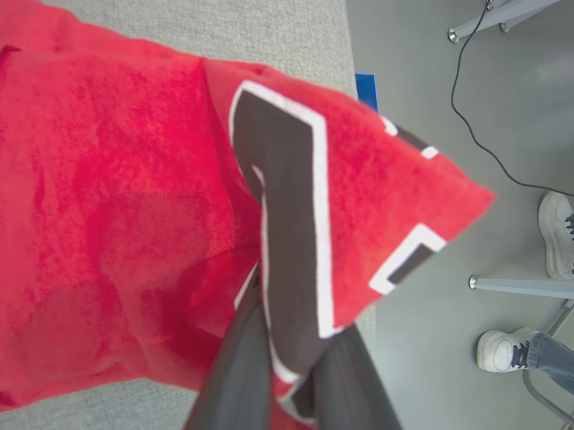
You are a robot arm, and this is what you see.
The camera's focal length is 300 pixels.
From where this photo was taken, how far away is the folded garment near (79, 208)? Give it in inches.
about 5.2 in
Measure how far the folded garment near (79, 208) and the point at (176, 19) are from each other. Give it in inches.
about 5.1 in
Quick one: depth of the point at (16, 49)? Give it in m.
about 0.122 m
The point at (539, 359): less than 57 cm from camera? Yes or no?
no
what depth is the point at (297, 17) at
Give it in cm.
about 22.3 cm
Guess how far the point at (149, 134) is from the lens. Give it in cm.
about 13.3 cm
